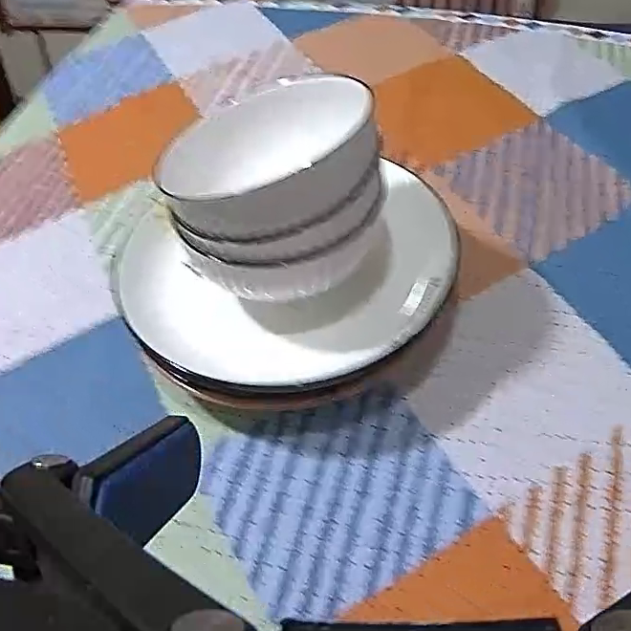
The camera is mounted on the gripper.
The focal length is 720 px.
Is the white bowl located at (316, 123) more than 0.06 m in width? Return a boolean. True
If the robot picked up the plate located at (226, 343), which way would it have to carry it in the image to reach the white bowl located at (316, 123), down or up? Up.
